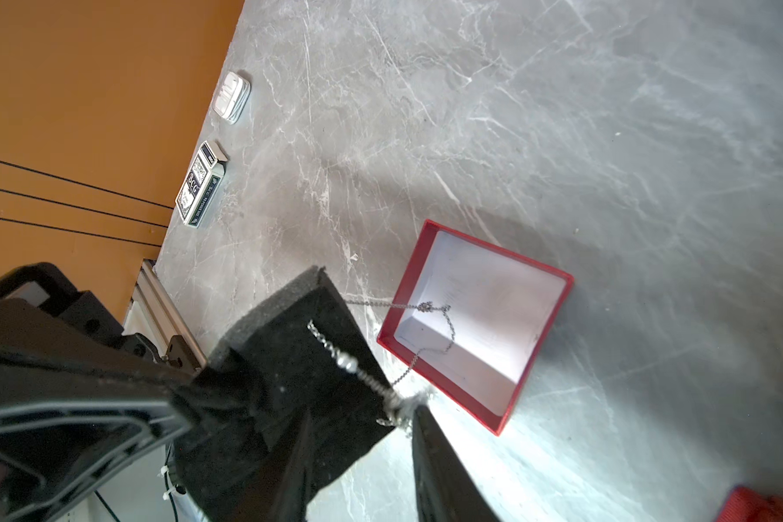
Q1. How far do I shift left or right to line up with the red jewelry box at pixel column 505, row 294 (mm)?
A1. right: 87mm

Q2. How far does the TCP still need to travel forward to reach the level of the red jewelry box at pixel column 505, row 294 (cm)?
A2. 8.8cm

